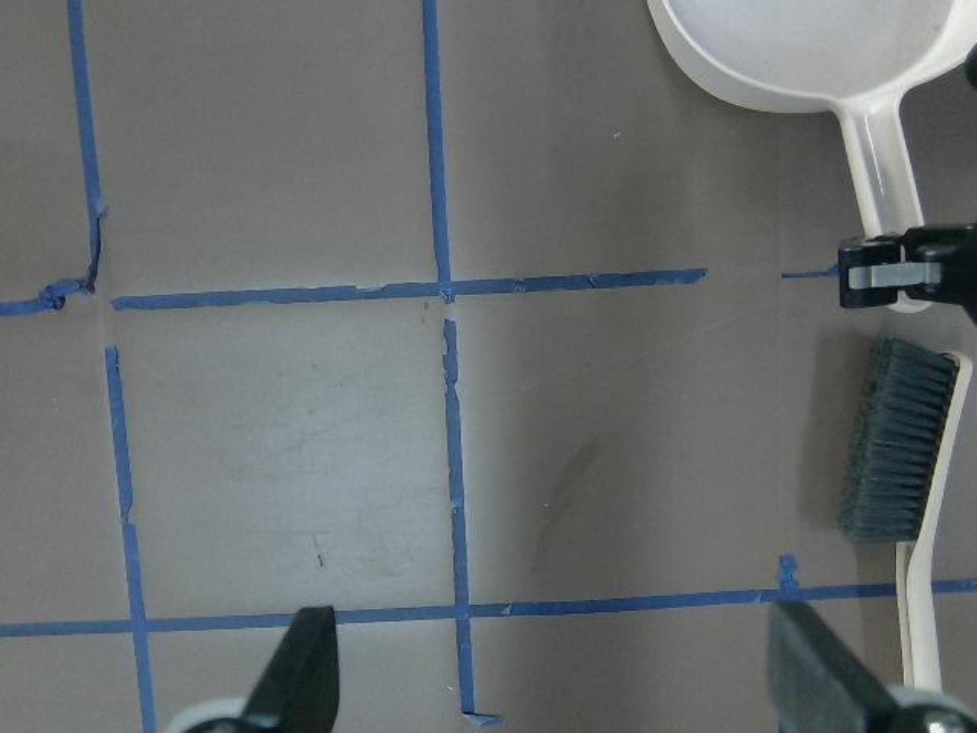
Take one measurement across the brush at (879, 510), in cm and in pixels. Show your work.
Physical size: about 6.6 cm
Edges: (842, 507), (938, 517)
Apparent size = sqrt((938 - 842)^2 + (517 - 507)^2) = 97 px
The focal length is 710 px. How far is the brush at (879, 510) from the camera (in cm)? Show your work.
Depth = focal length * physical size / apparent size = 710 * 6.6 / 97 = 48.3 cm
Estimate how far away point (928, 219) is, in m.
0.496
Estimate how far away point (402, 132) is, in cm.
48.7
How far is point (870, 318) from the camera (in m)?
0.505
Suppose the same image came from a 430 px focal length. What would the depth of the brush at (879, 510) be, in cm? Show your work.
Depth = focal length * physical size / apparent size = 430 * 6.6 / 97 = 29.3 cm
